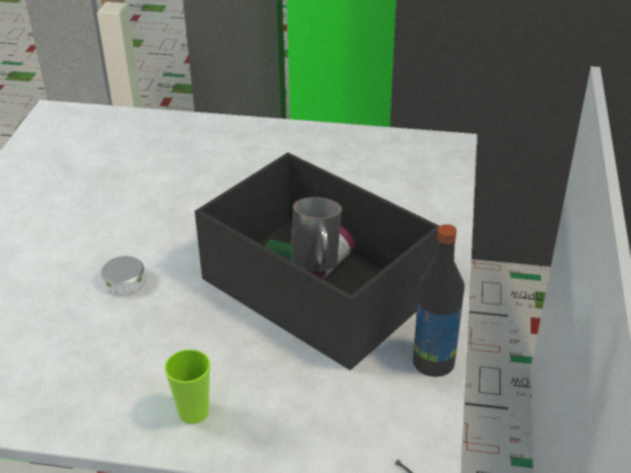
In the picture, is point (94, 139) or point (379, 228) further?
point (94, 139)

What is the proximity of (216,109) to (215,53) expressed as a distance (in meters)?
0.239

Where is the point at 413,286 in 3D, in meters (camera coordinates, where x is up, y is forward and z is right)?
(-0.091, 1.699, 0.180)

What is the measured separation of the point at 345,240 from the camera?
1793mm

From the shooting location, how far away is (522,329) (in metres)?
2.852

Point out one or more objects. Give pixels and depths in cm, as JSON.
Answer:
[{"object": "cup", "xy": [192, 391], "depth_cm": 148.9}, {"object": "can", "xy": [123, 275], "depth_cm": 179.4}]

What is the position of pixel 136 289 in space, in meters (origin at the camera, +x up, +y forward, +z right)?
(-0.103, 1.803, -0.348)

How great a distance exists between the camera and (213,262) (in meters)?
1.776

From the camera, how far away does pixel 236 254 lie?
170.7 cm

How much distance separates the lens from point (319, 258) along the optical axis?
1677 mm

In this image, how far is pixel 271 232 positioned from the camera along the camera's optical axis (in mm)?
1942

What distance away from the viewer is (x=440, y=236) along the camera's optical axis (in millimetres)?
1466

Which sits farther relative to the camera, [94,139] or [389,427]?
[94,139]

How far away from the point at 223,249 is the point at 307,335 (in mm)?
226

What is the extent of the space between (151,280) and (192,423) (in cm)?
38.4

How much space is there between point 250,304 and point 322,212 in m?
0.222

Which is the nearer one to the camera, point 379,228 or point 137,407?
point 137,407

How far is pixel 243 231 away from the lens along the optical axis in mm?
1862
